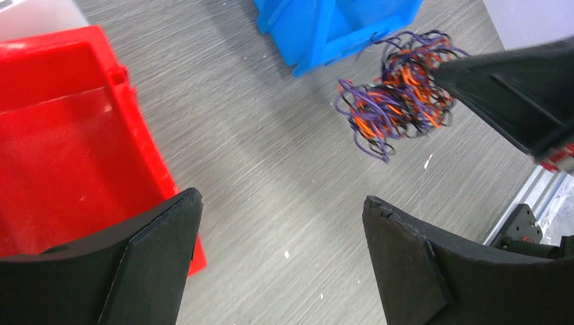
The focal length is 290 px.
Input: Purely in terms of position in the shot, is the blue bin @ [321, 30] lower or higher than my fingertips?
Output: higher
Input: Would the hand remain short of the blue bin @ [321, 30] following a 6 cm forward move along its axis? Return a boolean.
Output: true
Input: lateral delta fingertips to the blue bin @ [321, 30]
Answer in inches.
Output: 1.3 in right
